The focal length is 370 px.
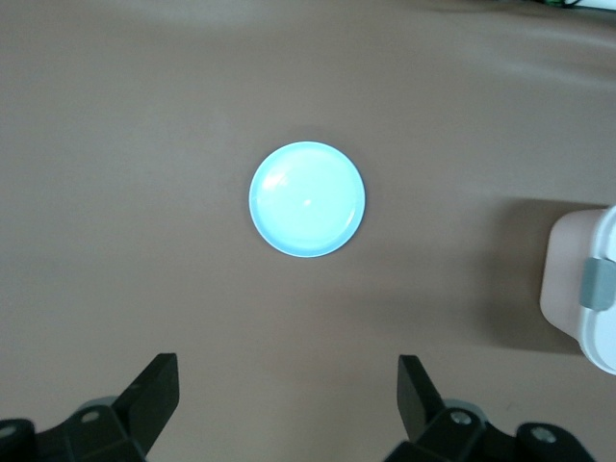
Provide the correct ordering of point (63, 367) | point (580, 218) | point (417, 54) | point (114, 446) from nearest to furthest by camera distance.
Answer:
point (114, 446), point (580, 218), point (417, 54), point (63, 367)

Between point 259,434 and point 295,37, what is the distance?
0.68 m

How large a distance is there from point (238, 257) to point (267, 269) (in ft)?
0.17

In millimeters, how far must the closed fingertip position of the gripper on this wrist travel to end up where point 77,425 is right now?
84

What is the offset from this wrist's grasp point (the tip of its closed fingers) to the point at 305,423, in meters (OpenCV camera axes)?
(0.001, 0.268, 0.487)

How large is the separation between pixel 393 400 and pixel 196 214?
46.6 centimetres

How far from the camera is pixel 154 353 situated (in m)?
0.64

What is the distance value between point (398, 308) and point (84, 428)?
0.58 meters

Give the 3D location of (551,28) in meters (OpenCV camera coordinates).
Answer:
(0.386, -0.331, 0.593)

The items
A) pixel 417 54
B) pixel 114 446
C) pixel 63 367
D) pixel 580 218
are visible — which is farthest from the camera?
pixel 63 367

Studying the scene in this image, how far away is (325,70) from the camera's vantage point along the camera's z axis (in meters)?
0.60

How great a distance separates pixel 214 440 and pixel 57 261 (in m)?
0.41

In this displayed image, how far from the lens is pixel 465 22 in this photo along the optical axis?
0.59 metres

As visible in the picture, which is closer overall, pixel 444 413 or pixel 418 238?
pixel 444 413

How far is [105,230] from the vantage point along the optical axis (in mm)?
626

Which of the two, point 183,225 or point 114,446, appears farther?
point 183,225

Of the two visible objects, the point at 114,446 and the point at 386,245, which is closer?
the point at 114,446

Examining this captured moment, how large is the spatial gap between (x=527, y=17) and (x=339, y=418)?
734 millimetres

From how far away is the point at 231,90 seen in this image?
606 mm

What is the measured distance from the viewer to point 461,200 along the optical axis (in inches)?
24.33

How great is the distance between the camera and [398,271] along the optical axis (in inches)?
24.76

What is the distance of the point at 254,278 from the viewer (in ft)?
2.07

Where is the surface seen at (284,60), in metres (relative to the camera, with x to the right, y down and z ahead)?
(-0.043, -0.283, 0.601)

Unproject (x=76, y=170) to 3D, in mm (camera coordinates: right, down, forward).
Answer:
(-392, -108, 619)

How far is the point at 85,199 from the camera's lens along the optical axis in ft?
2.04

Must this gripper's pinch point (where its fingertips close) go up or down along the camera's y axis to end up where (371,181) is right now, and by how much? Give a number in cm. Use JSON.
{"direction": "up", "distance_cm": 15.1}

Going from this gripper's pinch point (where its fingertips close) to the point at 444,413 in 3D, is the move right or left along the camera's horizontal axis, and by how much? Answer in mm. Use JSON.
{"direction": "right", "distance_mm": 49}
